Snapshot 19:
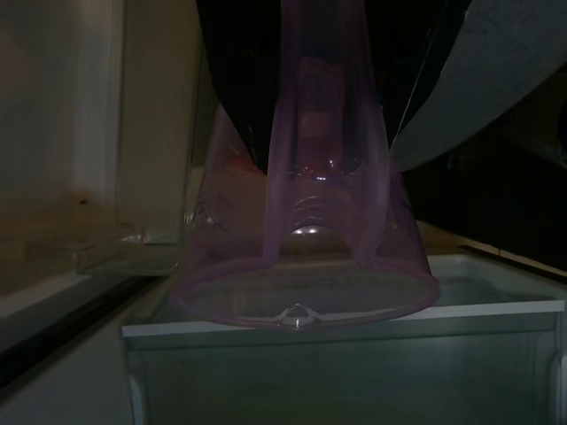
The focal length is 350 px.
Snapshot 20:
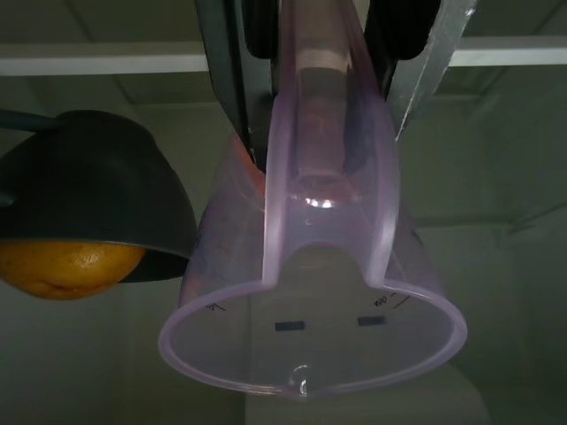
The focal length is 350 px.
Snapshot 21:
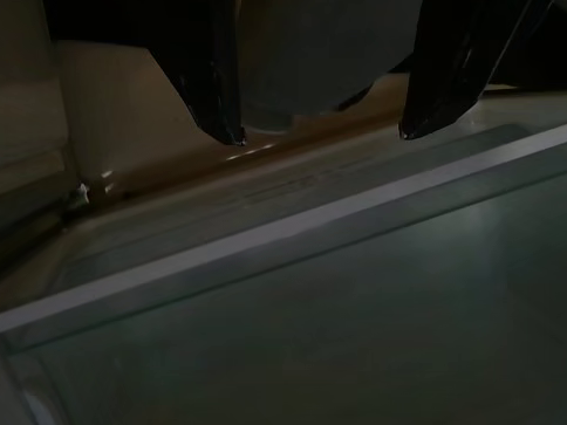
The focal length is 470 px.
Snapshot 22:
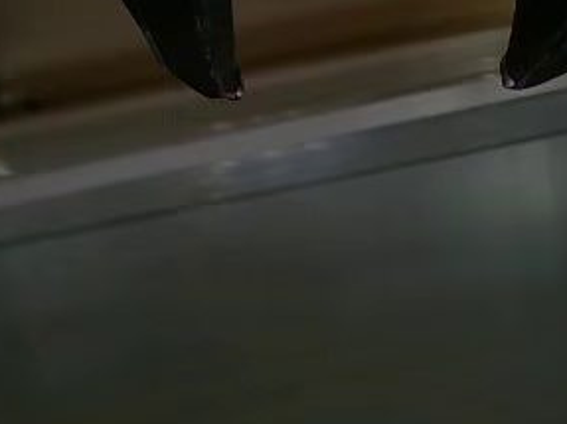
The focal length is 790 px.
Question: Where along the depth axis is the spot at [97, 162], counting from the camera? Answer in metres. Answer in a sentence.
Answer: By my estimate, the spot at [97, 162] is 0.358 m from the camera.

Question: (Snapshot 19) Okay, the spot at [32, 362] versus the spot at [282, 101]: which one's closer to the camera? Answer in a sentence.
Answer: Comparing how far the spot at [32, 362] and the spot at [282, 101] are from the camera, the nearer is the spot at [282, 101].

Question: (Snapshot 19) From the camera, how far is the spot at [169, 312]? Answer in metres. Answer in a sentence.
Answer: The spot at [169, 312] lies at roughly 0.393 m from the camera.

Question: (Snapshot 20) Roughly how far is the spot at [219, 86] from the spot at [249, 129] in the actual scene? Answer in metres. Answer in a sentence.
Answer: Going straight from the spot at [219, 86] to the spot at [249, 129] covers 0.011 m.

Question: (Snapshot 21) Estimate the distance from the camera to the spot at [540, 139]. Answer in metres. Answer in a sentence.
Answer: The spot at [540, 139] appears at a camera distance of 0.300 m.

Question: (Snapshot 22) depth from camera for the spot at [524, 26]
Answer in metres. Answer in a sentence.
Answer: The camera sees the spot at [524, 26] at a depth of 0.096 m.

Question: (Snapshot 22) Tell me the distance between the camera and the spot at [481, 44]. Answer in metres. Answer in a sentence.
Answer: The picture puts the spot at [481, 44] at a depth of 0.558 m.

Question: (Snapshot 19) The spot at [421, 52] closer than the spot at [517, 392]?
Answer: yep

